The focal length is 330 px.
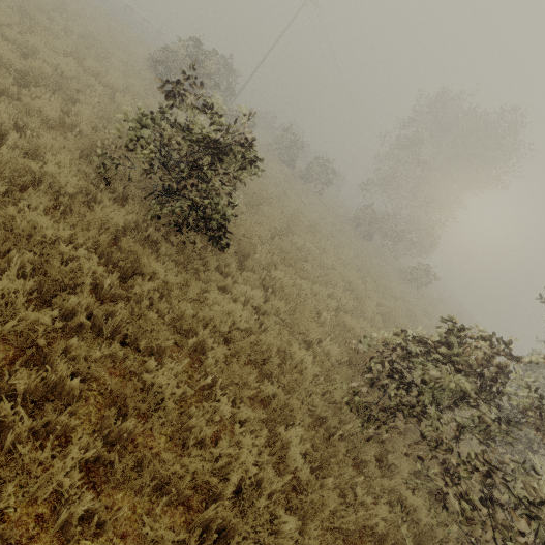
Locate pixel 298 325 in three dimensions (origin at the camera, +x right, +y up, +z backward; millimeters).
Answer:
(575, -1115, -7070)

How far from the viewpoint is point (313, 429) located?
5.57 metres

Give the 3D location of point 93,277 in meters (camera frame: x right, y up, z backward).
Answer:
(-2.41, -0.06, -4.66)

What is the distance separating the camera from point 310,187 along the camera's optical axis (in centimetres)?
2779

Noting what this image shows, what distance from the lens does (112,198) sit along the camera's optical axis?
6.28 m

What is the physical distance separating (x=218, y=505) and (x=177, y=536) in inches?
23.3

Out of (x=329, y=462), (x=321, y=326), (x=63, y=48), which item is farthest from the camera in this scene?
(x=63, y=48)

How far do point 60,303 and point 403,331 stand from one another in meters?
6.12

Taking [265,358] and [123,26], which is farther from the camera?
[123,26]

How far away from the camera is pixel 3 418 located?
292cm

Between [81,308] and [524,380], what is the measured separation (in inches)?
278

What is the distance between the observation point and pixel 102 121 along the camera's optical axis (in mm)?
8316

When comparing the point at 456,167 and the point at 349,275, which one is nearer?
the point at 349,275

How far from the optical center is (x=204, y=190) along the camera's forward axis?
6.25m

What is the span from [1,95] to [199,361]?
21.8ft

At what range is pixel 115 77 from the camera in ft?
37.1

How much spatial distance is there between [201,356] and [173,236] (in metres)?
2.92

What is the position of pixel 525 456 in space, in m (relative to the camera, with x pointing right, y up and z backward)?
(6.65, -4.81, -8.36)

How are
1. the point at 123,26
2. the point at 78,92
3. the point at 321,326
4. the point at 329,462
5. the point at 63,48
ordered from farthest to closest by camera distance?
the point at 123,26 → the point at 63,48 → the point at 78,92 → the point at 321,326 → the point at 329,462

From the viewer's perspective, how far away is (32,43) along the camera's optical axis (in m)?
8.79

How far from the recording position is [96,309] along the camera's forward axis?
4080mm

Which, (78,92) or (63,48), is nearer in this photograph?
(78,92)
